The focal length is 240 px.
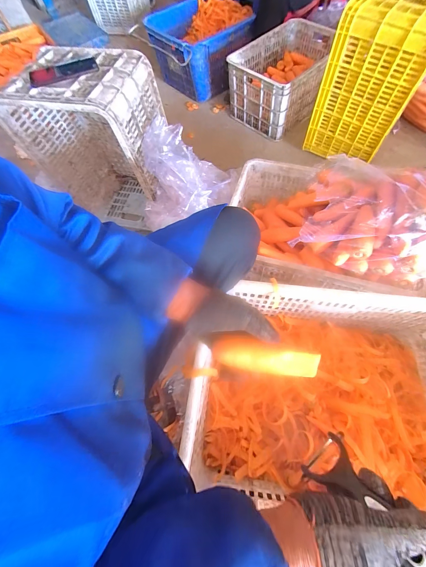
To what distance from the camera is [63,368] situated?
21.5cm

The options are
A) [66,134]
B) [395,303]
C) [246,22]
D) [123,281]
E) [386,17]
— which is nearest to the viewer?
[123,281]

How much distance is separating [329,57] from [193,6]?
99.7 cm

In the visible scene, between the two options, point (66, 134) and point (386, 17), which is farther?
point (66, 134)

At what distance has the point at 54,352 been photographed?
0.21m

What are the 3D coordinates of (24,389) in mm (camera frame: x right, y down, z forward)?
(-128, 70, 187)

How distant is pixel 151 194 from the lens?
32.10 inches

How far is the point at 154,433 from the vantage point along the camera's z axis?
1.201 ft

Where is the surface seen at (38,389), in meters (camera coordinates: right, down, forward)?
(-0.125, 0.074, 0.196)

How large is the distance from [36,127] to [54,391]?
86.9 centimetres

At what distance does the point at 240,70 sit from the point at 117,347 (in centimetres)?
122.4

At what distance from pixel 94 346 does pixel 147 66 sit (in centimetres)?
79.2

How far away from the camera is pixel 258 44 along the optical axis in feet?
3.40

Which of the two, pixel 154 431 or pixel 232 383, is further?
pixel 232 383

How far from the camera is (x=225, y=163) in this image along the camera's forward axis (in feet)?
4.39

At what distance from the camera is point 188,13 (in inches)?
45.81

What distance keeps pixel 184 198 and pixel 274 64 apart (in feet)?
3.41

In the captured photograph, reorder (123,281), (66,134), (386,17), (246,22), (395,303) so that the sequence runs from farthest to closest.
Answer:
(246,22) > (66,134) > (386,17) > (395,303) > (123,281)

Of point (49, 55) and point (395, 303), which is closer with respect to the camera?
point (395, 303)

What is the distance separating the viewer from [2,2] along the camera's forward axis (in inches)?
50.95

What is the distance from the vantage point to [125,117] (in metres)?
0.60

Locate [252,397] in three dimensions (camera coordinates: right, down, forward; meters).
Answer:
(0.102, 0.275, 0.643)

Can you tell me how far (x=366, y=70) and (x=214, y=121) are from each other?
761 millimetres
